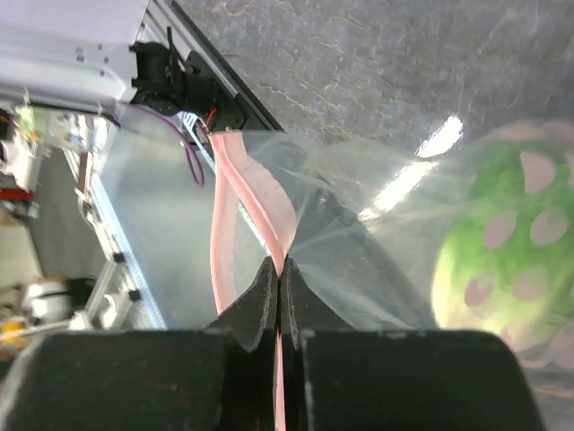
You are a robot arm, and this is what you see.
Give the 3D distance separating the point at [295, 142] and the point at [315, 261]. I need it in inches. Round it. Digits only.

7

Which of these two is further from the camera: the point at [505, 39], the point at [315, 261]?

point at [315, 261]

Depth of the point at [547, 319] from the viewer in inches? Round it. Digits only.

12

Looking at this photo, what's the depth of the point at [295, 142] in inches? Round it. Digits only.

19

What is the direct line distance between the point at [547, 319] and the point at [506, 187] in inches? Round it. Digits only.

5

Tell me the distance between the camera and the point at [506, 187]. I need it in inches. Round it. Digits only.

13

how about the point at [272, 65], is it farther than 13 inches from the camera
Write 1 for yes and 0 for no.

1

